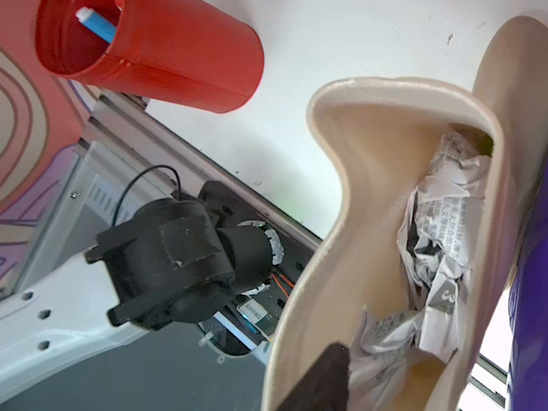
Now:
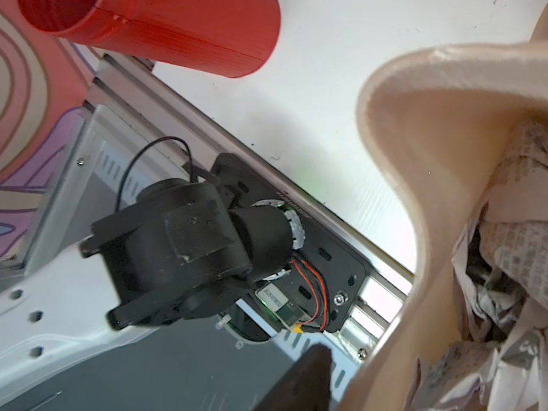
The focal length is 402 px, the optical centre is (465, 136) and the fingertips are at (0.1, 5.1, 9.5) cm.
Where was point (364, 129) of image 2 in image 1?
[315, 133]
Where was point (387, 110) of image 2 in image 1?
[328, 117]
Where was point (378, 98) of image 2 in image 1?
[320, 108]
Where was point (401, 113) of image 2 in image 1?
[339, 120]
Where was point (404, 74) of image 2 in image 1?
[336, 92]
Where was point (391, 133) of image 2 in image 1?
[334, 135]
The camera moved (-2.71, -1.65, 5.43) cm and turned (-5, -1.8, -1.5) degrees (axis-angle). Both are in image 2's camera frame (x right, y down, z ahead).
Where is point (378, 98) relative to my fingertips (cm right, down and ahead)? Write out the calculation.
In image 1: (320, 108)
Lens distortion: small
With the camera's turn undone = (320, 108) rotated by (5, 1.8, 1.5) degrees = (334, 69)
Disparity in x = 334 - 378 = -44 px
Pixels from centre = 334 - 465 = -131 px
Depth = (focal length * move right - pixels from centre * move ahead) / disparity = (402 * (-2.71) - (-131) * 5.43) / (-44) = (-1089.42 - (-711.33)) / (-44) = -378.09 / (-44) = 8.6 cm
Right of the camera = (x - centre x) * depth / focal length = (378 - 465) * 8.6 / 402 = -1.9 cm
Down from the camera = (y - centre y) * depth / focal length = (98 - 136) * 8.6 / 402 = -0.8 cm
Offset = (right, down, depth) - fingertips = (-1.9, -0.8, 8.6) - (0.1, 5.1, 9.5) = (-2.0, -5.9, -0.9) cm
Between the fingers? no
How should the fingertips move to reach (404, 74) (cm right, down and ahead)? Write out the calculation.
In image 1: (336, 92)
Lens distortion: small
With the camera's turn undone = (336, 92) rotated by (5, 1.8, 1.5) degrees = (350, 53)
Disparity in x = 350 - 404 = -54 px
Pixels from centre = 350 - 465 = -115 px
Depth = (focal length * move right - pixels from centre * move ahead) / disparity = (402 * (-2.71) - (-115) * 5.43) / (-54) = (-1089.42 - (-624.45)) / (-54) = -464.97 / (-54) = 8.6 cm
Right of the camera = (x - centre x) * depth / focal length = (404 - 465) * 8.6 / 402 = -1.3 cm
Down from the camera = (y - centre y) * depth / focal length = (74 - 136) * 8.6 / 402 = -1.3 cm
Offset = (right, down, depth) - fingertips = (-1.3, -1.3, 8.6) - (0.1, 5.1, 9.5) = (-1.4, -6.4, -0.9) cm
Between the fingers? no
